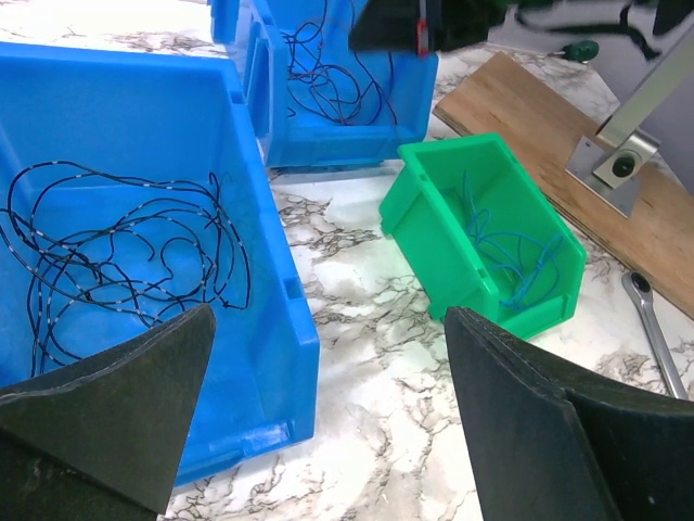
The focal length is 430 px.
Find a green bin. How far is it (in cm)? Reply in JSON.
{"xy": [463, 211], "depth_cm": 44.5}
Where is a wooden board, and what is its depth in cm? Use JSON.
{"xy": [502, 100], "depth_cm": 56.5}
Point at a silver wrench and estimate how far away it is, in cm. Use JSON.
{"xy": [634, 282], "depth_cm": 47.4}
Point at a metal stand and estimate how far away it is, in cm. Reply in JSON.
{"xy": [608, 173], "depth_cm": 52.5}
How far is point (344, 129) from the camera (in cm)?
36.8
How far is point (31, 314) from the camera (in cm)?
25.7
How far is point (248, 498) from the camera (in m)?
0.258
